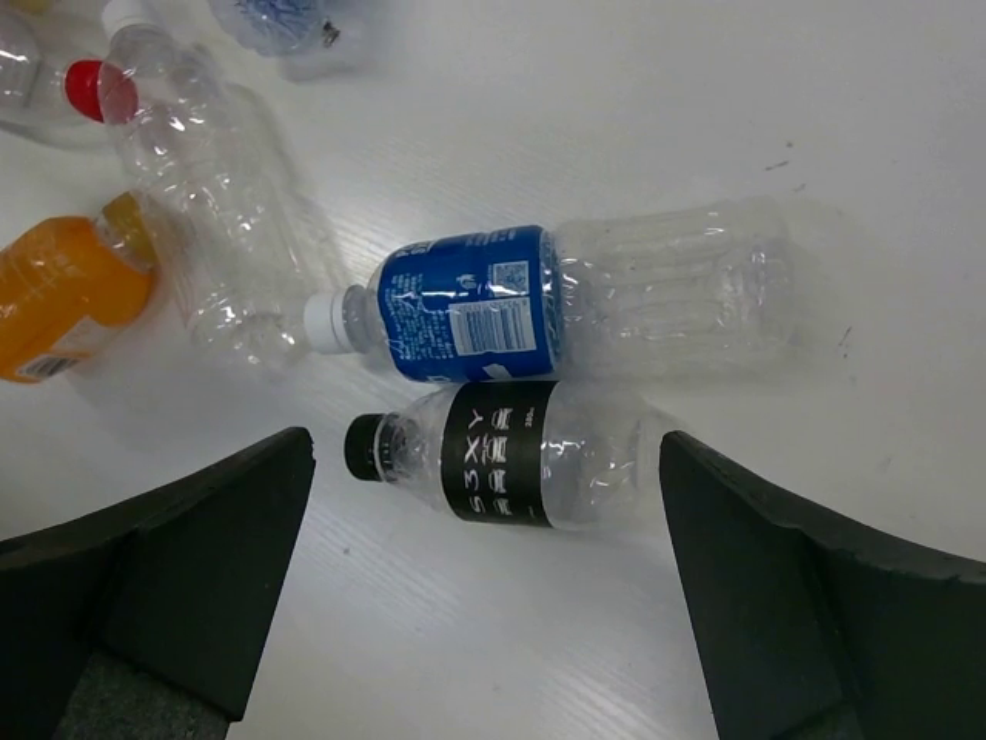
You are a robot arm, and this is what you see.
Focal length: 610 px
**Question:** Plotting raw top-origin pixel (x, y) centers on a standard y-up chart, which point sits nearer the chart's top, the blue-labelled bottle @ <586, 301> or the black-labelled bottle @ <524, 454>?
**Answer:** The black-labelled bottle

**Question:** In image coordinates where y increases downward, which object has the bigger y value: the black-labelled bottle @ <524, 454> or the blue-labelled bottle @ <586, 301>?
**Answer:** The black-labelled bottle

